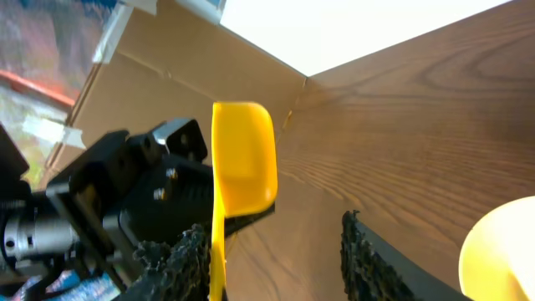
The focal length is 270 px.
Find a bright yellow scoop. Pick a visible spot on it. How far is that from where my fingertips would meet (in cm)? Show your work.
Where the fingertips would meet: pixel (264, 248), depth ~ 9.5 cm
Bright yellow scoop: pixel (244, 159), depth ~ 11.7 cm
Forward = object depth - fingertip depth = 11.7 - 9.5 = 2.2 cm
Right of the fingertips ~ -0.9 cm
Down from the fingertips ~ -3.0 cm
Distance = sqrt(forward**2 + right**2 + down**2) = sqrt(2.2**2 + (-0.9)**2 + (-3.0)**2) = 3.8 cm
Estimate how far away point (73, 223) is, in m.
0.136
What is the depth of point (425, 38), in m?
0.494
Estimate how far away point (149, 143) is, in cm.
17.7
